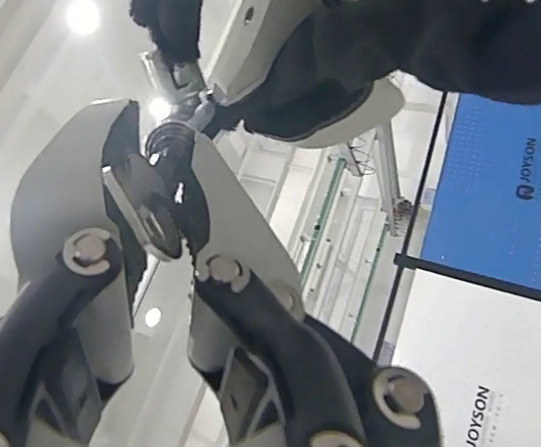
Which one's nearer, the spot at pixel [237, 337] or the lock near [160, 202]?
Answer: the spot at pixel [237, 337]
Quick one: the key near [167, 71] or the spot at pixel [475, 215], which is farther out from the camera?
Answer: the spot at pixel [475, 215]
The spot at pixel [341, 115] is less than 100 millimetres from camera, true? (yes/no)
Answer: no
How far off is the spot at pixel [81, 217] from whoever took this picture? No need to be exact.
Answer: 100 millimetres
